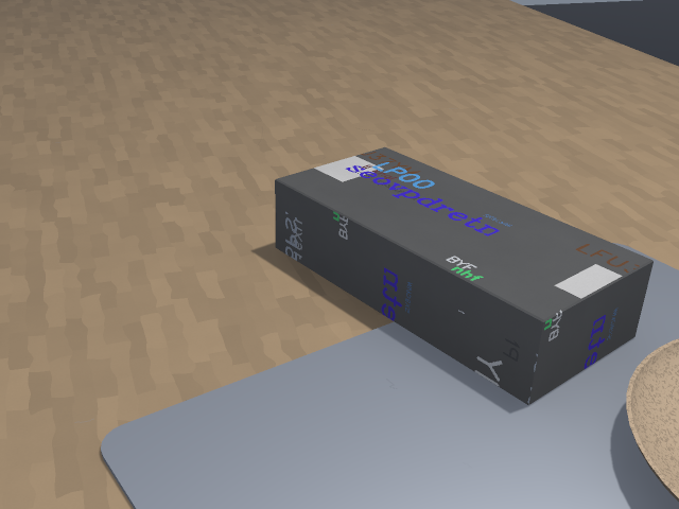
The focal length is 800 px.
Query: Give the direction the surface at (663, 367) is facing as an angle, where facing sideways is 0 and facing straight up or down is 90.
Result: roughly 48°
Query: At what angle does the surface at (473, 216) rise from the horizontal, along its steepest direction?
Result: roughly 0°
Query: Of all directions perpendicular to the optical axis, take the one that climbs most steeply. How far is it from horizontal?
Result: roughly 62°
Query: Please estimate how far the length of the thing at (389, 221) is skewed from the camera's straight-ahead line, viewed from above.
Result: roughly 42°
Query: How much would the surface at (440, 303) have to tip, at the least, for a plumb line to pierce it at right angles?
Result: roughly 90°
